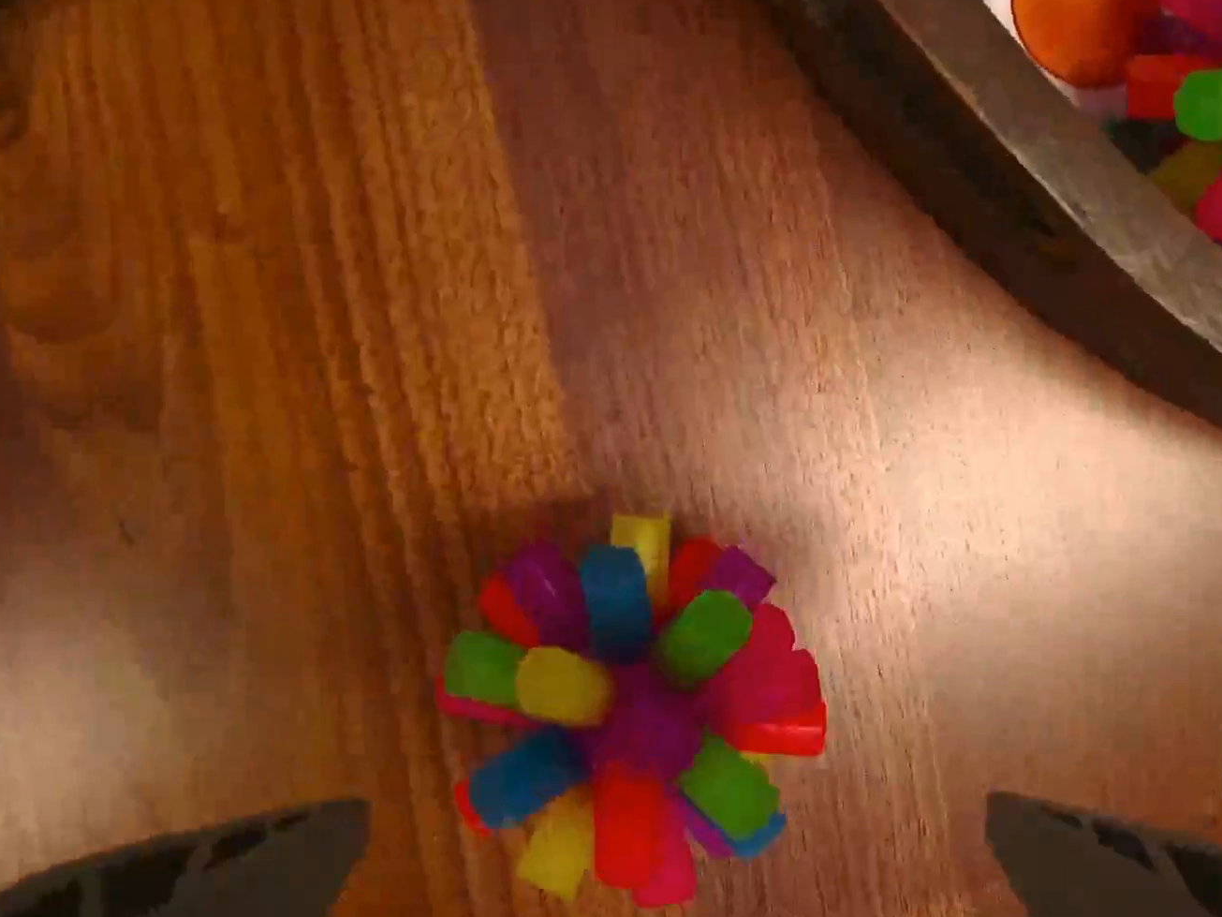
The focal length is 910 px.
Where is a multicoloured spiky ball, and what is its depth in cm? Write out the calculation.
Position in the image: (648, 667)
Endpoints: (475, 769), (809, 654)
Apparent size = √((809 - 475)² + (769 - 654)²) = 353 px
Real size ≈ 6.2 cm
Depth = focal length × real size / apparent size = 910 × 6.2 / 353 = 16.0 cm
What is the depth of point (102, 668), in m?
0.212
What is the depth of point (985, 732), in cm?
21.8
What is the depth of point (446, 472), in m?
0.205
